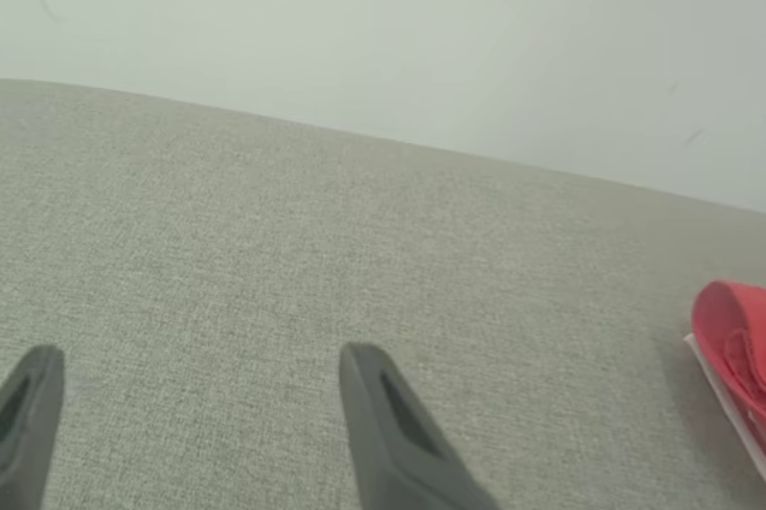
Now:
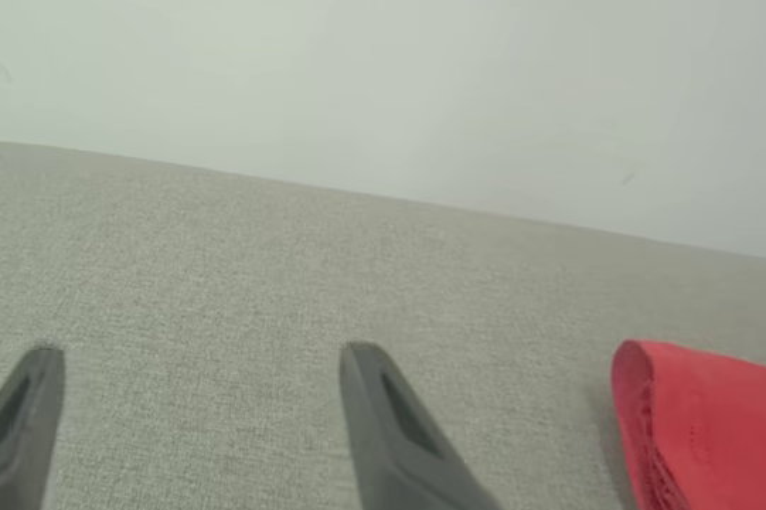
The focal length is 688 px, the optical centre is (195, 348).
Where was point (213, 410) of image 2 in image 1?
[272, 340]
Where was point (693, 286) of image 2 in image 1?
[760, 247]
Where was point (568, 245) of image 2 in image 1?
[631, 202]
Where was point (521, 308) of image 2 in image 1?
[584, 258]
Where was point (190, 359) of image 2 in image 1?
[248, 291]
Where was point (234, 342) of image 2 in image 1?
[292, 277]
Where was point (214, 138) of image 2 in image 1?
[264, 86]
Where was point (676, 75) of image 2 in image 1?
[749, 34]
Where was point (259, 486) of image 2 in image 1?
[319, 415]
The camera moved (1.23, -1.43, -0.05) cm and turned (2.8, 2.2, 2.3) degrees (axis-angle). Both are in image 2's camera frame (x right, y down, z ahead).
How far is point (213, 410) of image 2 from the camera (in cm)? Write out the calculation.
In image 1: (272, 340)
Lens distortion: small
Corrected for the turn = (272, 340) rotated by (-2.8, -2.2, -2.3) degrees = (246, 371)
Parallax in y = 371 - 410 = -39 px
Pixels from centre = 371 - 348 = 23 px
Depth = (focal length * move down - pixels from centre * move ahead) / parallax = (688 * (-1.43) - 23 * (-0.05)) / (-39) = (-983.84 - (-1.15)) / (-39) = -982.69 / (-39) = 25.2 cm
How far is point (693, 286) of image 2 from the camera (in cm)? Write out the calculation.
In image 1: (760, 247)
Lens distortion: too large to triangulate
Depth by eye: about 38.4 cm
